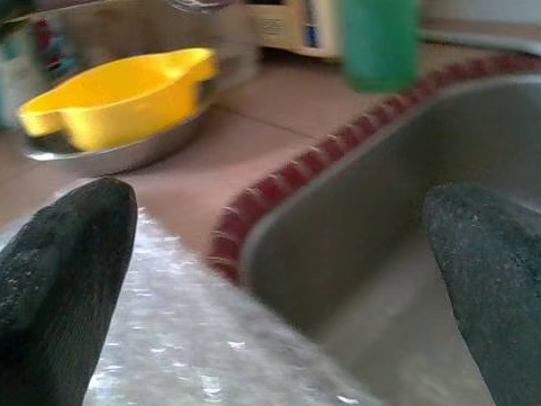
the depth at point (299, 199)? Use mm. approx. 280 millimeters
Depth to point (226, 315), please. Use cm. approx. 16.7 centimeters
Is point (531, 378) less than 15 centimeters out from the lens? yes
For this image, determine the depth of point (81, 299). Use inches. approx. 2.8 inches
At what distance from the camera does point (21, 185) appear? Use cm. approx. 35.4 centimeters
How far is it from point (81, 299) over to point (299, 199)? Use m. approx. 0.216 meters
